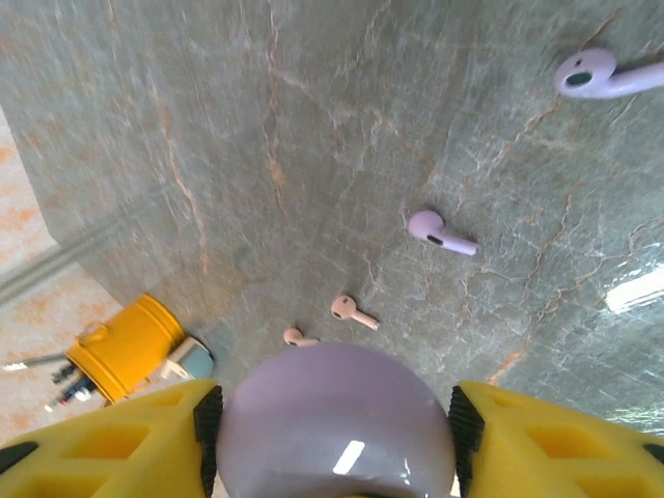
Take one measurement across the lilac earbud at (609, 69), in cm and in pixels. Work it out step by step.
True span ~ 1.4 cm
Endpoints: (609, 51), (609, 98)
Span in the image = 98 - 51 = 47 px
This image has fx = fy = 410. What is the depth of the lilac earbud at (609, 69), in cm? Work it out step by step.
Distance from the camera = focal length * true span / span in the image = 410 * 1.4 / 47 = 12.2 cm
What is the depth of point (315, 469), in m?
0.07
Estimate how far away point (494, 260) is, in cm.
18.7
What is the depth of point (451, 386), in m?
0.26
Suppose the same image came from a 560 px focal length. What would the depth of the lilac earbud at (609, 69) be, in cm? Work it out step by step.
Distance from the camera = focal length * true span / span in the image = 560 * 1.4 / 47 = 16.7 cm
